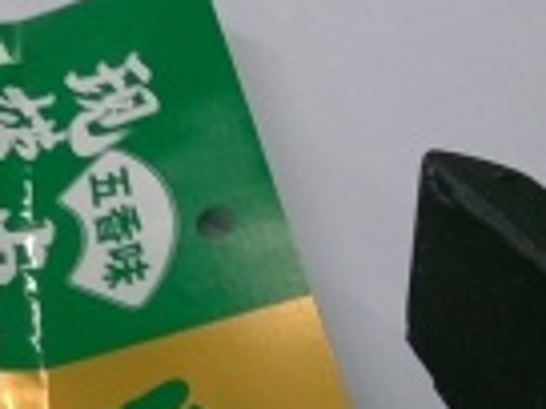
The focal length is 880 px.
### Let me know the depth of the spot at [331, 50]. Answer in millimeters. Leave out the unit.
248

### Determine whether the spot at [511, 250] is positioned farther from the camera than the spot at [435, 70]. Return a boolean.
False

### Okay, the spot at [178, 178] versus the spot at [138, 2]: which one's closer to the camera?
spot at [178, 178]

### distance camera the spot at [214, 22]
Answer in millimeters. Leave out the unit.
209

